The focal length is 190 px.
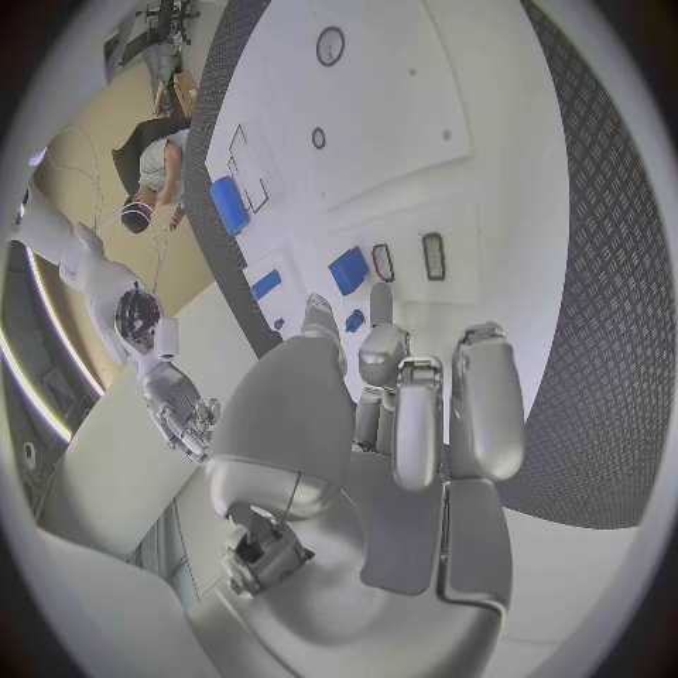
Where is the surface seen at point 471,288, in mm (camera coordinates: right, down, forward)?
(76, -26, 95)

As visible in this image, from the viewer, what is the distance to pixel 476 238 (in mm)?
81

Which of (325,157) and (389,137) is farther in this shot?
(325,157)

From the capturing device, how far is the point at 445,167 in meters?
0.07

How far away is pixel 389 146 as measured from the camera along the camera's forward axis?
81mm

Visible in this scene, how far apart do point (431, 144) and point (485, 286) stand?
71mm

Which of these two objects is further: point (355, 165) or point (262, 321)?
point (262, 321)

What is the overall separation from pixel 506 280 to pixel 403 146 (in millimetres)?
83

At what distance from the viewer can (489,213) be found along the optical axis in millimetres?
73

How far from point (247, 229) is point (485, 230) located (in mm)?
273

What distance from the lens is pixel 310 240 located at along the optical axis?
17.0 centimetres

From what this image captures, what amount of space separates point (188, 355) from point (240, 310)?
1.04 meters

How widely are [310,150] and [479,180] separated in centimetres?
11.2

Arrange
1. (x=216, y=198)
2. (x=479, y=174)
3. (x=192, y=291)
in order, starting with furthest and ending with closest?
(x=192, y=291)
(x=216, y=198)
(x=479, y=174)

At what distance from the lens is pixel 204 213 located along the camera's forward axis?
0.32m

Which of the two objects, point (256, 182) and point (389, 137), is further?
point (256, 182)

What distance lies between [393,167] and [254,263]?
0.22 metres

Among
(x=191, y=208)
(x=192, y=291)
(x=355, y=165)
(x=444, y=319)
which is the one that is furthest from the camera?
(x=192, y=291)

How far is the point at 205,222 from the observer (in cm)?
33.8

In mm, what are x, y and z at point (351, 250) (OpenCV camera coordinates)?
(6, -54, 132)

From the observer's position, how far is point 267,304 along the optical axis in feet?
0.92

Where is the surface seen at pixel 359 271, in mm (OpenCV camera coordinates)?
(12, -41, 133)

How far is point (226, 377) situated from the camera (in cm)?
134.3
